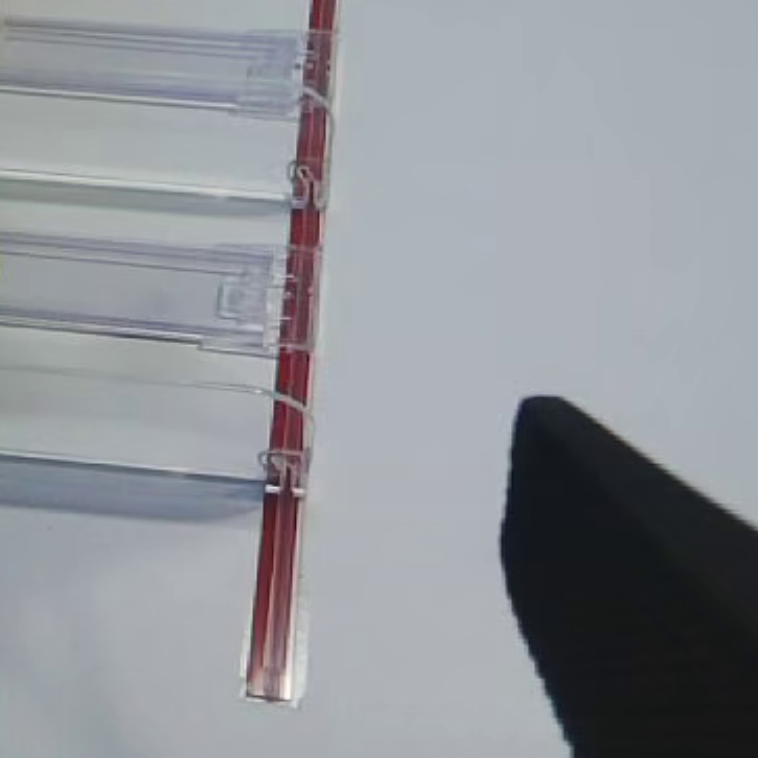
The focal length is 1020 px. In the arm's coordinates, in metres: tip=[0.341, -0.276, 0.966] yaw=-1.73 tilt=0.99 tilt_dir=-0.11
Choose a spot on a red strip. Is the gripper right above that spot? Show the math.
Red strip: pixel (280, 533)
Going straight down, the gripper lands at: (274, 715)
Offset right in the picture ≈ 0.003 m
Offset up in the picture ≈ 0.047 m
Picture right, in the arm's axes = (cos(yaw), sin(yaw)) = (cos(-1.73), sin(-1.73)) = (-0.159, -0.987)
Picture up, in the arm's axes = (-sin(yaw), cos(yaw)) = (0.987, -0.159)
Move = offset right · picture right + offset up · picture up = 0.003 · (-0.159, -0.987) + 0.047 · (0.987, -0.159) = (0.046, -0.010) m
Target = tip + move = (0.341, -0.276) + (0.046, -0.010) = (0.387, -0.286) m
Distance to move = √(0.046² + (-0.010)²) = 0.047 m
Lined up (within 0.02 m)? 0.047 ≥ 0.02, so no
